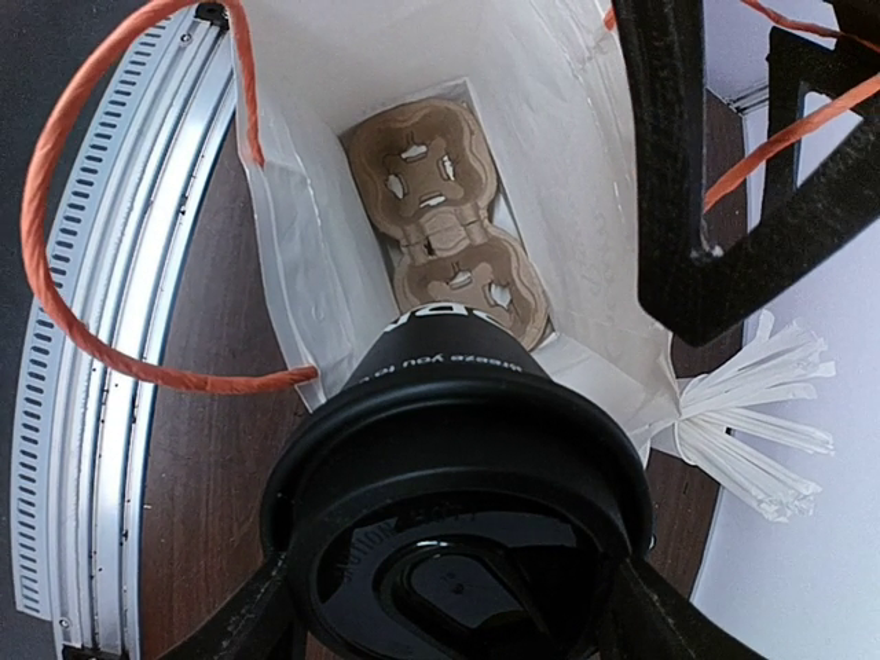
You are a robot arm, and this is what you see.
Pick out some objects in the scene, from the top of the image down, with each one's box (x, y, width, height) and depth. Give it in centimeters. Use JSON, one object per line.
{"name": "brown cardboard cup carrier", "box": [349, 99, 198, 250], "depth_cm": 35.6}
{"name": "white paper straw bundle", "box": [652, 312, 183, 209], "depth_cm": 33.5}

